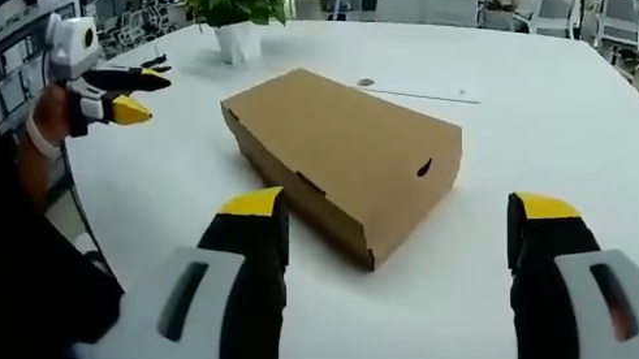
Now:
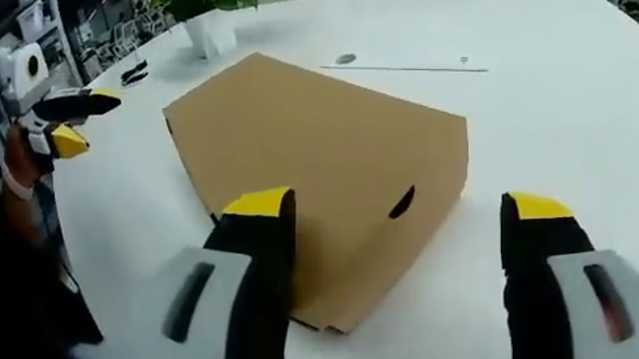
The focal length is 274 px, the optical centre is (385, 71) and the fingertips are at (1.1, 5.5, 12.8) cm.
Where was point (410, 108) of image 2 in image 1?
[420, 117]
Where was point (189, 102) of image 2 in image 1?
[248, 98]
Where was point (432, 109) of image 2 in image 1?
[437, 119]
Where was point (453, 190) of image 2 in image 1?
[449, 177]
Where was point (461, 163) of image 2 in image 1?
[456, 156]
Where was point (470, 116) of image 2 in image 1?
[465, 128]
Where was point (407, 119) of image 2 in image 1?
[422, 123]
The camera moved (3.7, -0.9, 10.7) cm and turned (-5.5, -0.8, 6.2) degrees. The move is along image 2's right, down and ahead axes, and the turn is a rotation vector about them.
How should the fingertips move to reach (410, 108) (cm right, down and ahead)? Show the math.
In image 1: (420, 117)
Lens distortion: small
With the camera's turn undone = (420, 117) rotated by (5.5, 0.8, -6.2) degrees = (427, 86)
Disparity in y = 86 - 108 = -22 px
Pixels from centre = 86 - 71 = 15 px
Depth = (focal length * move down - pixels from centre * move ahead) / disparity = (274 * (-0.9) - 15 * 10.7) / (-22) = (-246.6 - 160.5) / (-22) = -407.1 / (-22) = 18.5 cm
Right of the camera = (x - centre x) * depth / focal length = (410 - 385) * 18.5 / 274 = 1.7 cm
Down from the camera = (y - centre y) * depth / focal length = (108 - 71) * 18.5 / 274 = 2.5 cm
From the fingertips = (right, down, depth) - fingertips = (1.7, 2.5, 18.5) - (1.1, 5.5, 12.8) = (0.6, -3.0, 5.7) cm
Would the fingertips close on that exact spot? no
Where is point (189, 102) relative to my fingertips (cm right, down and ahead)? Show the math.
In image 1: (248, 98)
Lens distortion: too large to triangulate
Estimated depth: about 24.6 cm
Right of the camera: about -21.9 cm
Down from the camera: about 3.4 cm
From the fingertips = (right, down, depth) - fingertips = (-21.9, 3.4, 24.6) - (1.1, 5.5, 12.8) = (-23.0, -2.1, 11.8) cm
Would the fingertips close on that exact spot? no
